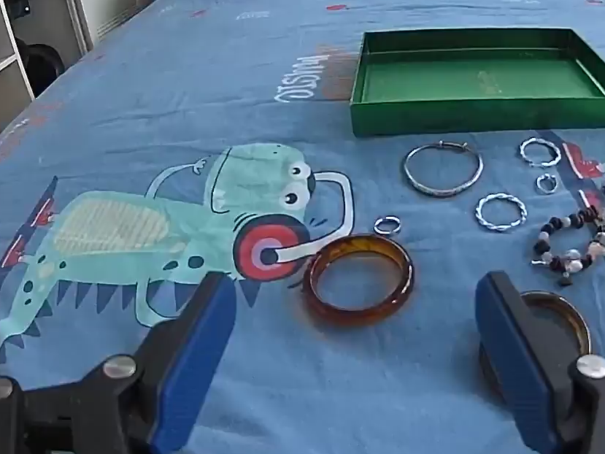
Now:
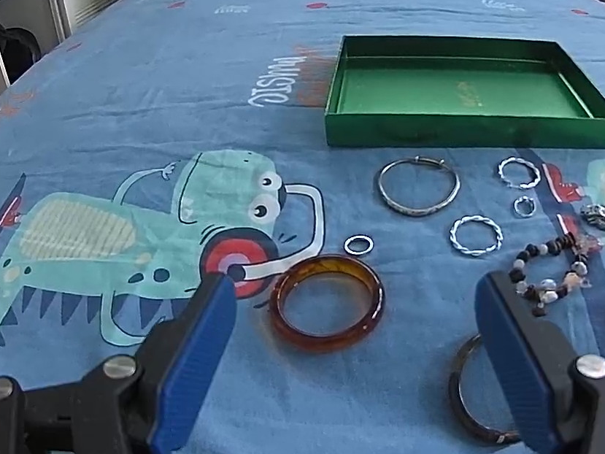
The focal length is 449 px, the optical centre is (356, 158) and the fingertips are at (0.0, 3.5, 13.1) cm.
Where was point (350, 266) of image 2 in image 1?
[380, 244]
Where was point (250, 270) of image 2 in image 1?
[283, 253]
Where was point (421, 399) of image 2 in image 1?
[454, 369]
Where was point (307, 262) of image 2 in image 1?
[338, 242]
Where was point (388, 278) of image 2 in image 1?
[417, 255]
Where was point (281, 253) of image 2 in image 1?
[312, 236]
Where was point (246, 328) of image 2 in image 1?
[280, 307]
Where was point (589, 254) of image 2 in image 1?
out of view
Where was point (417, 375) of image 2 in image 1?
[449, 346]
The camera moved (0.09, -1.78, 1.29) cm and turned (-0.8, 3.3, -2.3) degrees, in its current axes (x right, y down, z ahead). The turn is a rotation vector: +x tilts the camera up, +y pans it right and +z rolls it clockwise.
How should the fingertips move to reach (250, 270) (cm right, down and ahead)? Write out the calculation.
Match in image 1: (283, 253)
Lens distortion: too large to triangulate
Depth by eye: about 32.0 cm
Right of the camera: about -7.9 cm
Down from the camera: about 8.3 cm
From the fingertips = (right, down, depth) - fingertips = (-7.9, 8.3, 32.0) - (0.0, 3.5, 13.1) = (-7.9, 4.8, 18.9) cm
Would closing now pinch that exact spot? no
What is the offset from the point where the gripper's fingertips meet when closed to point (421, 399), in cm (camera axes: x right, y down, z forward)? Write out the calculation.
Match in image 1: (454, 369)
Lens distortion: too large to triangulate
Depth by eye: about 23.5 cm
Right of the camera: about 3.8 cm
Down from the camera: about 14.2 cm
From the fingertips = (right, down, depth) - fingertips = (3.8, 14.2, 23.5) - (0.0, 3.5, 13.1) = (3.8, 10.7, 10.4) cm
Would closing now pinch that exact spot? no
